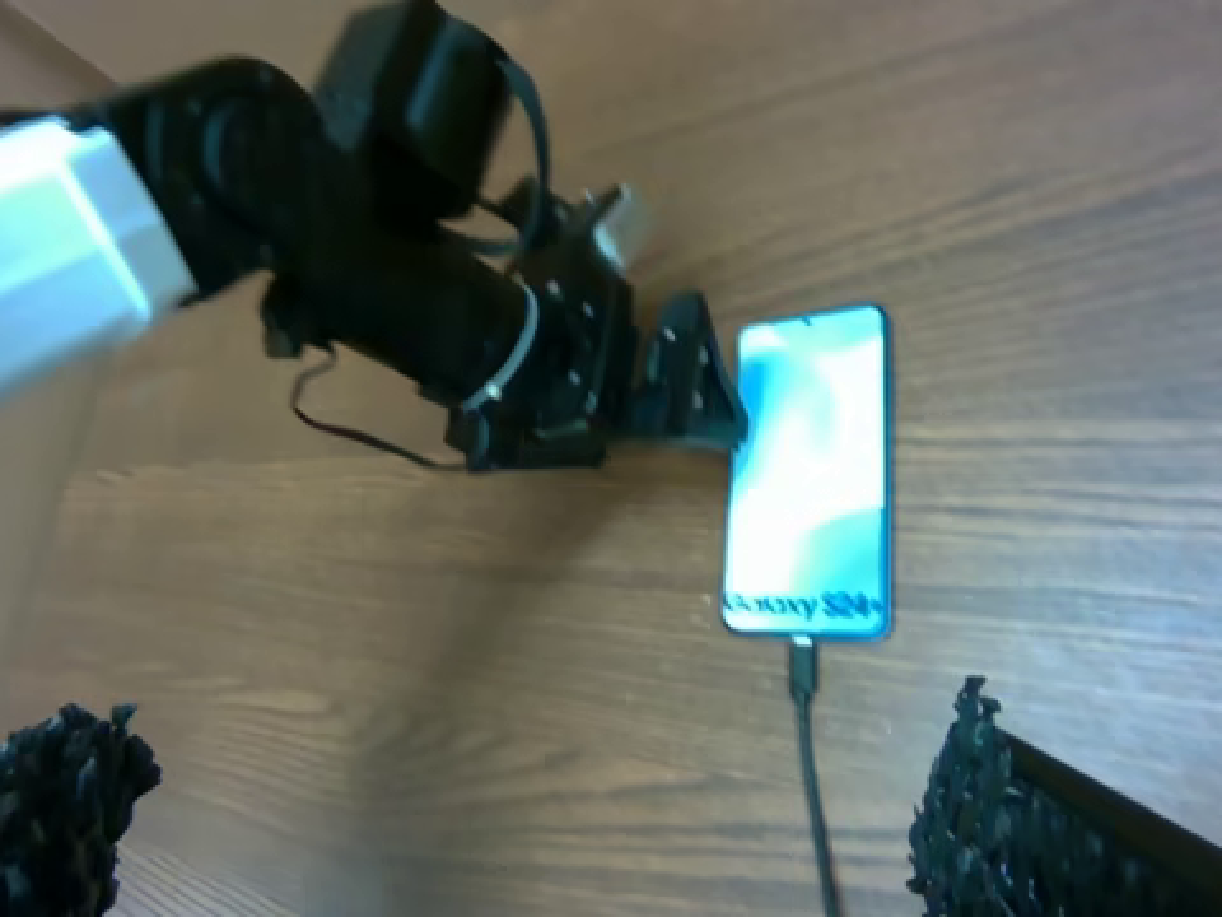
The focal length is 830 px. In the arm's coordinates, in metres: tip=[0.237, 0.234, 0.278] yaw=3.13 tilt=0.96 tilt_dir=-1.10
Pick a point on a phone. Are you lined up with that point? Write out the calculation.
Phone: at (808, 510)
Where the gripper would land if lowered straight down: (948, 779)
Offset right in the picture ≈ -0.040 m
Offset up in the picture ≈ 0.117 m
Picture right, in the arm's axes = (cos(yaw), sin(yaw)) = (cos(3.13), sin(3.13)) = (-1.000, 0.012)
Picture up, in the arm's axes = (-sin(yaw), cos(yaw)) = (-0.012, -1.000)
Move = offset right × picture right + offset up × picture up = -0.040 × (-1.000, 0.012) + 0.117 × (-0.012, -1.000) = (0.039, -0.117) m
Goal = tip + move = (0.237, 0.234) + (0.039, -0.117) = (0.276, 0.117) m
Length of the move = √(0.039² + (-0.117)²) = 0.123 m
Lined up (within 0.02 m)? 0.123 ≥ 0.02, so no
